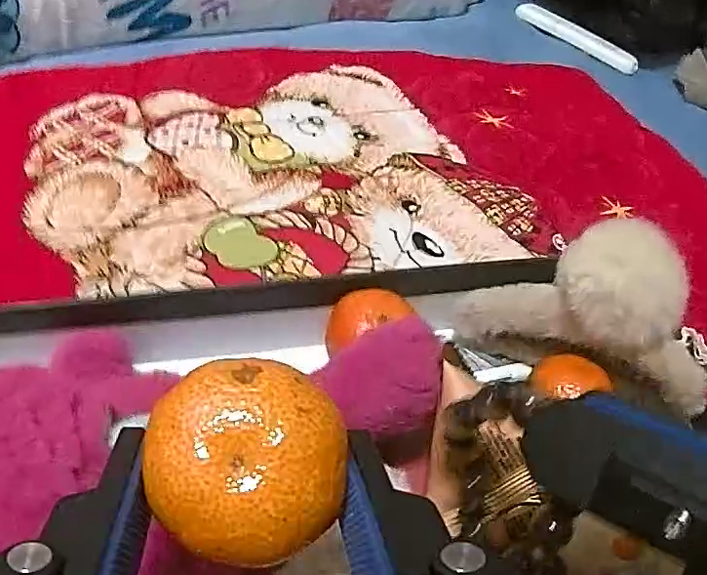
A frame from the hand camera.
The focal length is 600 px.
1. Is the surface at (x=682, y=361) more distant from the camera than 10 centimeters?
Yep.
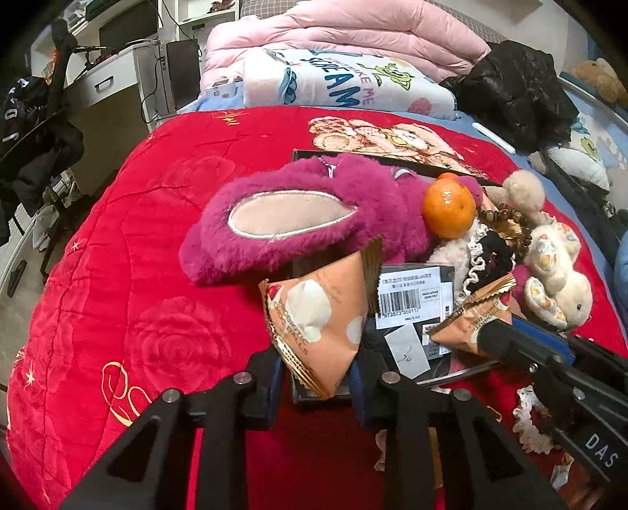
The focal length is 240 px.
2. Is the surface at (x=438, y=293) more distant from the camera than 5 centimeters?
Yep.
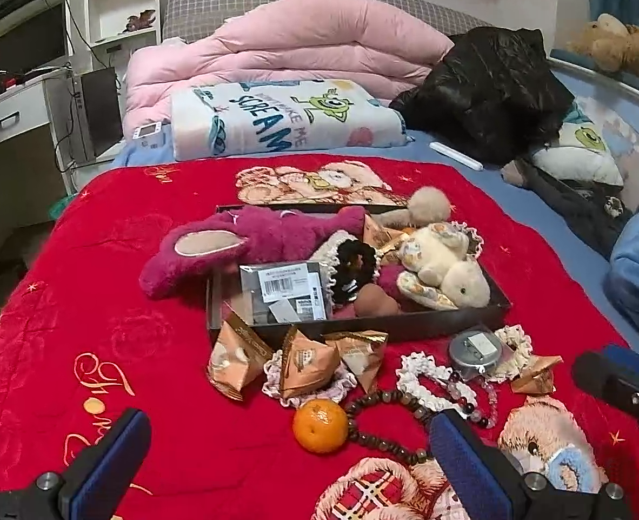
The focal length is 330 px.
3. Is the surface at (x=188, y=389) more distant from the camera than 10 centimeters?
Yep.
